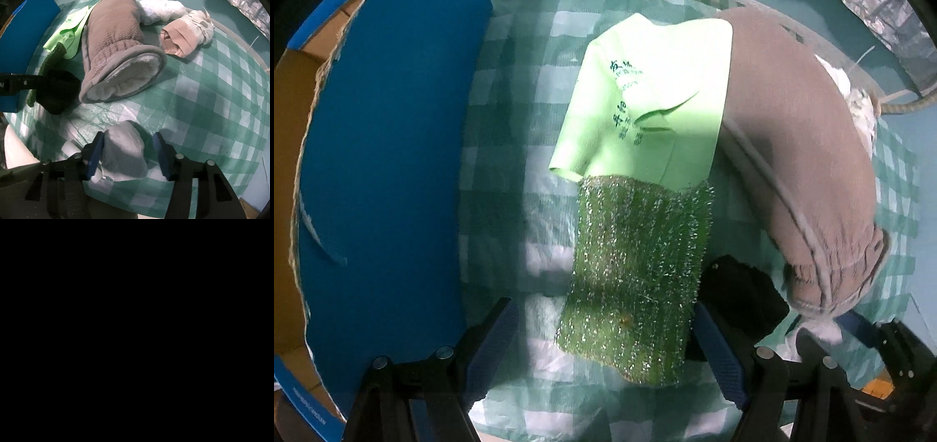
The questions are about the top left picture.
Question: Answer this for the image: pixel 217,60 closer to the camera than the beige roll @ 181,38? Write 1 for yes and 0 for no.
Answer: 0

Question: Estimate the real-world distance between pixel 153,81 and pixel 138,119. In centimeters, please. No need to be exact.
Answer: 5 cm

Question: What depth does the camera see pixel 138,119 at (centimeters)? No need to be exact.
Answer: 14 cm

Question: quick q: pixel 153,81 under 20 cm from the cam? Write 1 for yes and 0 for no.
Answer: 1

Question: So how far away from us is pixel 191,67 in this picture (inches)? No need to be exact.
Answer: 6 in

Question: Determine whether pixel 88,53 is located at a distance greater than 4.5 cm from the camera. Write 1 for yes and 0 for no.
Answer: 1

